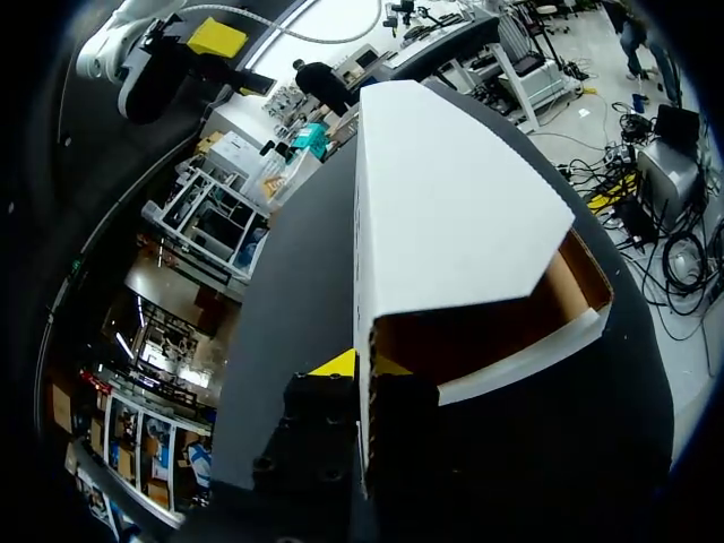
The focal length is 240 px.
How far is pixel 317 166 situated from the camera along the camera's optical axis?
1.419 m

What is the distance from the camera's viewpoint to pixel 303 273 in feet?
1.194

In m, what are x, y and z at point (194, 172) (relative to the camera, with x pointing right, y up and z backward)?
(-2.754, 1.519, -2.937)

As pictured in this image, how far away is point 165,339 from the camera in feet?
12.833

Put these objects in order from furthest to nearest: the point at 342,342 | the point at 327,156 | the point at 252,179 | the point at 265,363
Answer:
the point at 252,179
the point at 327,156
the point at 265,363
the point at 342,342

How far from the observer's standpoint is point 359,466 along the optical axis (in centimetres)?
13.3

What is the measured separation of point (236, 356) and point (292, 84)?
16.943 feet

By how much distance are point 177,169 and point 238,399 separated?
4261 millimetres

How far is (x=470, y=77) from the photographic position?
1457 millimetres

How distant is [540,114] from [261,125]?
5143 mm

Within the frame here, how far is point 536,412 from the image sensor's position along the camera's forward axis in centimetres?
8.3

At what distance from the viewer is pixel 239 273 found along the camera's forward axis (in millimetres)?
2858

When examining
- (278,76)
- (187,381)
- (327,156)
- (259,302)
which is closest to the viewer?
(259,302)

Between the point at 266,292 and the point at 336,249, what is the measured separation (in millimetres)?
227

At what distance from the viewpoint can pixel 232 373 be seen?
16.16 inches

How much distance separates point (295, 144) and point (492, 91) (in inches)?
61.50

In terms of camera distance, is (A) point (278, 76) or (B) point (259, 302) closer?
(B) point (259, 302)

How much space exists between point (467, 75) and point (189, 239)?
140.25 inches

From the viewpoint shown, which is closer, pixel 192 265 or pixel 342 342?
pixel 342 342

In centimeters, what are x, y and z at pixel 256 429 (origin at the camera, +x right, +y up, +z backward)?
(-15.1, -22.9, -25.2)

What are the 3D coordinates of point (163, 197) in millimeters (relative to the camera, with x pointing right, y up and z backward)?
(-3351, 1150, -2824)

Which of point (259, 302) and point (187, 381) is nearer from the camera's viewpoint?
point (259, 302)

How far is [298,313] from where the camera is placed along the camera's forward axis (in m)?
0.315
